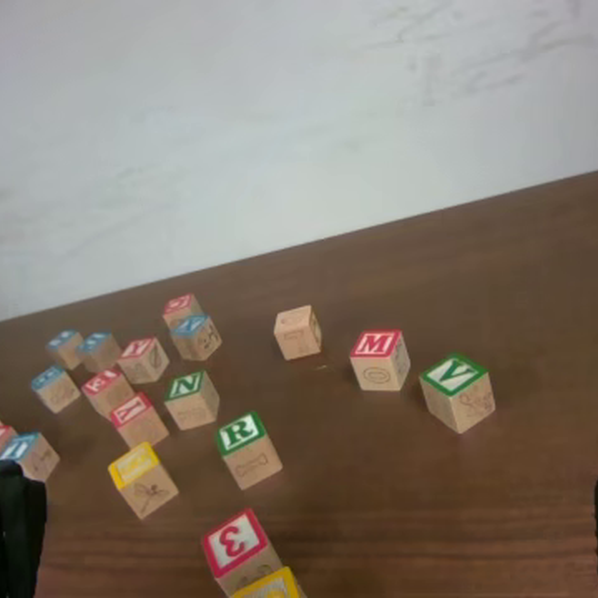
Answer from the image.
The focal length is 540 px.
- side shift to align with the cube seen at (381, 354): right 58 mm
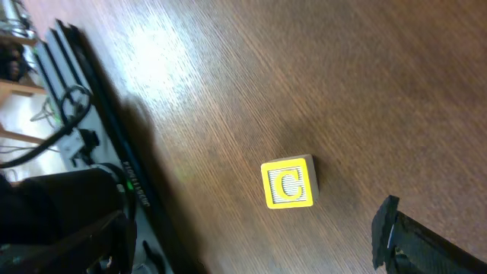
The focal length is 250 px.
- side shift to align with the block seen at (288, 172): right 29 mm
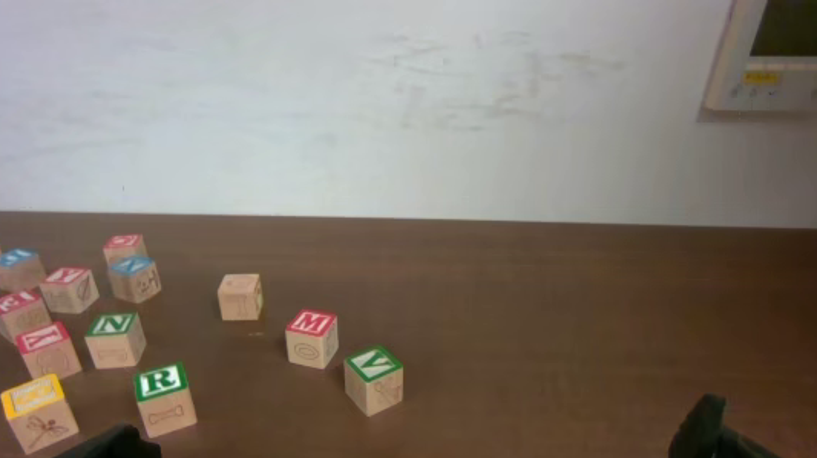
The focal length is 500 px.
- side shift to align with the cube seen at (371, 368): left 14 mm
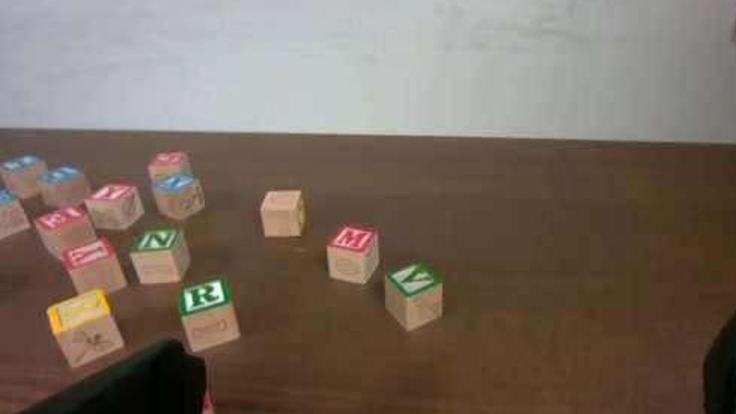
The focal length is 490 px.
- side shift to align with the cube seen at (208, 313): left 142 mm
